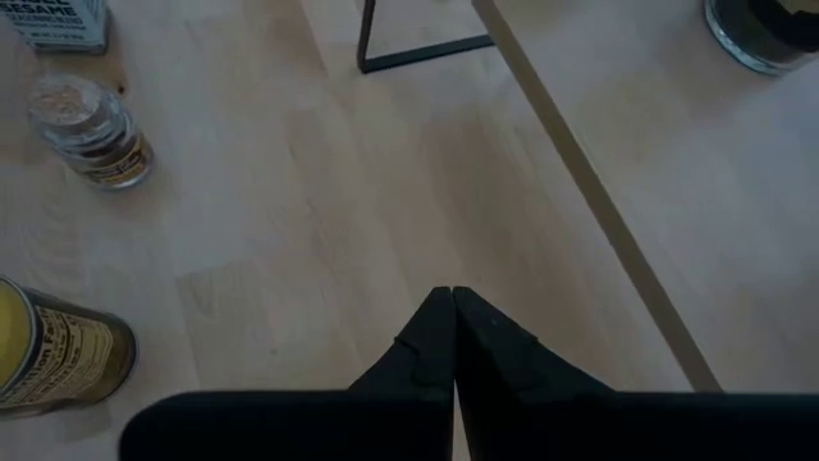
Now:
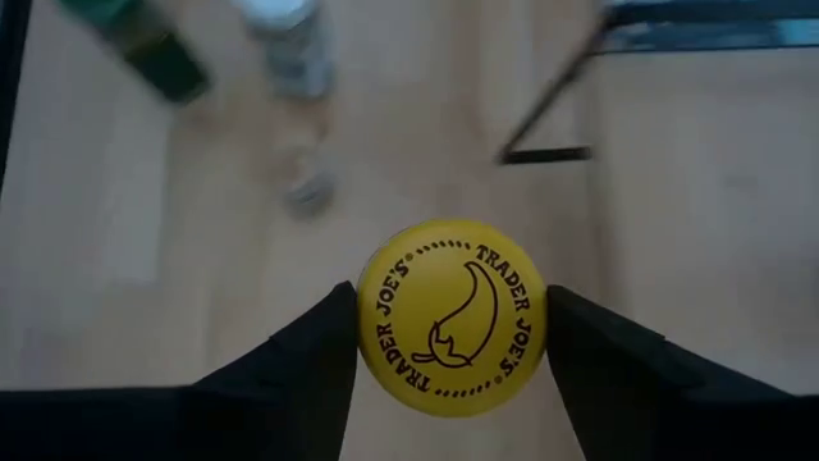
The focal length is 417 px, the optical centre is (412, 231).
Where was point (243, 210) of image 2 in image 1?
[26, 204]
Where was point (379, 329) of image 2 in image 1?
moved
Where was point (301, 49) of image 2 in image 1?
out of view
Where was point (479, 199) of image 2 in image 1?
[339, 120]
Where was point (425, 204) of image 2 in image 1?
[279, 139]
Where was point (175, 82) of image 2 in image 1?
out of view
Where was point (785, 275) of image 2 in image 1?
[655, 24]
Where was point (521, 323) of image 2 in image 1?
moved
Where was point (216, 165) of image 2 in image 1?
out of view
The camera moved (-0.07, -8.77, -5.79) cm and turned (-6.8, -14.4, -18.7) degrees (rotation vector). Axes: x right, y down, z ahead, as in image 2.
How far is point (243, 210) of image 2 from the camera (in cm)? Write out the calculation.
Match in image 1: (26, 204)
Lens distortion: small
With the camera's turn undone = (26, 204) rotated by (6.8, 14.4, 18.7) degrees = (208, 72)
Disparity in y = 72 - 210 = -138 px
Pixels from centre = 72 - 231 = -159 px
Depth = (focal length · move down - pixels from centre · move ahead) / disparity = (417 · (-8.77) - (-159) · (-5.79)) / (-138) = (-3657.09 - 920.61) / (-138) = -4577.7 / (-138) = 33.2 cm
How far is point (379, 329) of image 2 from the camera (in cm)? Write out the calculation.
Match in image 1: it moved, so can't triangulate
Depth ≈ 9.3 cm
